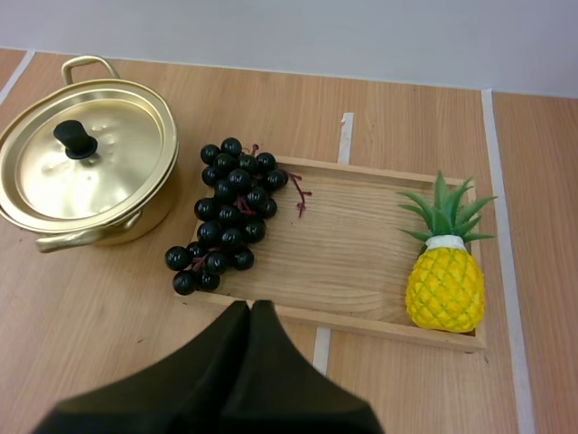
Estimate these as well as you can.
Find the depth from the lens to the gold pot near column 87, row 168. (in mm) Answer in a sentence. The photo places the gold pot near column 87, row 168 at a depth of 303 millimeters.
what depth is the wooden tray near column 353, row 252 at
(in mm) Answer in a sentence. The distance between the camera and the wooden tray near column 353, row 252 comes out to 332 millimeters.
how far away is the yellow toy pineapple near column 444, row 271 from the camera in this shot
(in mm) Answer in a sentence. Looking through the camera, the yellow toy pineapple near column 444, row 271 is about 264 millimeters away.
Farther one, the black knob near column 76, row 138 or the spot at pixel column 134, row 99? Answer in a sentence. Depth comparison of the black knob near column 76, row 138 and the spot at pixel column 134, row 99: the farther is the spot at pixel column 134, row 99.
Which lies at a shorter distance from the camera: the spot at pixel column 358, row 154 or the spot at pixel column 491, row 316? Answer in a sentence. Between the spot at pixel column 491, row 316 and the spot at pixel column 358, row 154, the nearer to the camera turns out to be the spot at pixel column 491, row 316.
